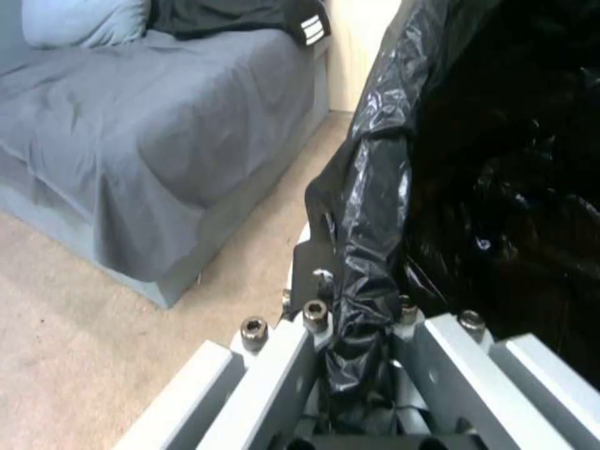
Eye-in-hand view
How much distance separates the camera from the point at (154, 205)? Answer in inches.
19.1 in

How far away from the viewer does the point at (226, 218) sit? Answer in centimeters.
71.7 cm

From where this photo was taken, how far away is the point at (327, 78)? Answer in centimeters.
102.6 cm

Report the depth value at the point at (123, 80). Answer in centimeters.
66.0 cm

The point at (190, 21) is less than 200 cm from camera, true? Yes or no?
Yes

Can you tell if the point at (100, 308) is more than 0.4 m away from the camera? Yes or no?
Yes

